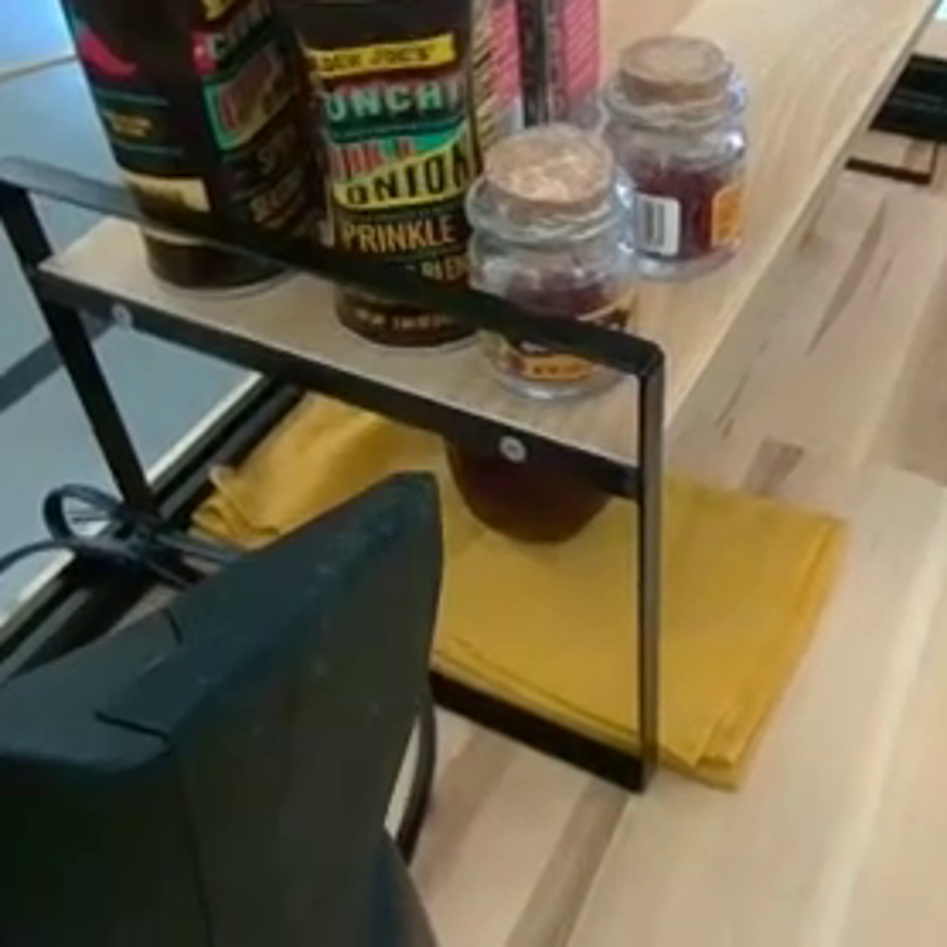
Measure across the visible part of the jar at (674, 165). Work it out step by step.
Physical span ~ 6.7 cm
Edge pixels: (674, 39), (674, 277)
Span in the image = 277 - 39 = 238 px
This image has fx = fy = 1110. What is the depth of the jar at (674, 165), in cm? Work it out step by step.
Distance from the camera = focal length * physical span / span in the image = 1110 * 6.7 / 238 = 31.2 cm
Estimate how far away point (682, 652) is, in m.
0.384
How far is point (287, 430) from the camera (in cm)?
46.1
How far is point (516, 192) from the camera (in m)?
0.249
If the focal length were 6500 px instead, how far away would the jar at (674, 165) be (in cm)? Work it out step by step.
Distance from the camera = focal length * physical span / span in the image = 6500 * 6.7 / 238 = 183.0 cm
